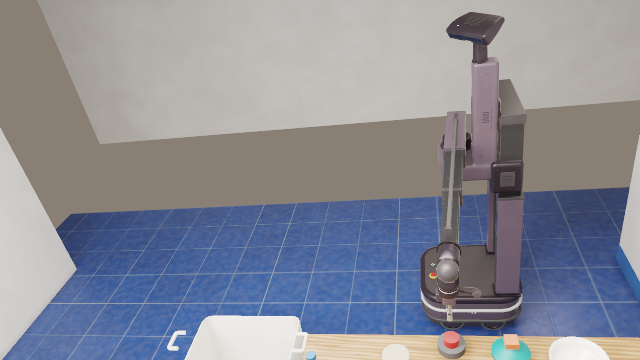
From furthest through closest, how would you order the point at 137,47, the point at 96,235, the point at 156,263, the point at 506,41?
1. the point at 137,47
2. the point at 506,41
3. the point at 96,235
4. the point at 156,263

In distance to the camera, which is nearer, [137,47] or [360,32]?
[360,32]

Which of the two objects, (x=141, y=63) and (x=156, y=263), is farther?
(x=141, y=63)

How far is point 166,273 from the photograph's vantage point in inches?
150.59

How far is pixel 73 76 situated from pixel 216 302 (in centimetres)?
383.3

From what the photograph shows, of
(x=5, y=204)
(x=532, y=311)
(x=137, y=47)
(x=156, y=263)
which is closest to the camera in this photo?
(x=532, y=311)

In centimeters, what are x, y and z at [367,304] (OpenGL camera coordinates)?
(30.7, -80.4, -321.0)

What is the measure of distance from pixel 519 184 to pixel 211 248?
2523 millimetres

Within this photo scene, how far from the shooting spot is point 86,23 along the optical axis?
17.910 feet

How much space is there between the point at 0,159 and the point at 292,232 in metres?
2.134

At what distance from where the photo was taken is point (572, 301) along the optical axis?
296.2 centimetres

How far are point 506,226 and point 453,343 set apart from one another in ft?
3.084

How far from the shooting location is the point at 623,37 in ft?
15.380

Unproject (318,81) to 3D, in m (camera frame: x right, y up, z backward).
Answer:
(-0.016, 1.070, -5.397)

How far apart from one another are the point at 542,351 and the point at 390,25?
3.878 metres

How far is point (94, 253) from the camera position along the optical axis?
421.9cm

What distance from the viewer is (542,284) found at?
3.114 meters

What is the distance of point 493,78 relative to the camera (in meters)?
2.114

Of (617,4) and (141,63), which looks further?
(141,63)

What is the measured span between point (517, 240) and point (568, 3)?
313.0 centimetres

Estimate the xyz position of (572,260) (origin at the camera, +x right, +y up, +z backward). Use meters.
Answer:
(1.650, -0.526, -3.247)

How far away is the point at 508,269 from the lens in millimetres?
2633

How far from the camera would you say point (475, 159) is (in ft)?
7.645
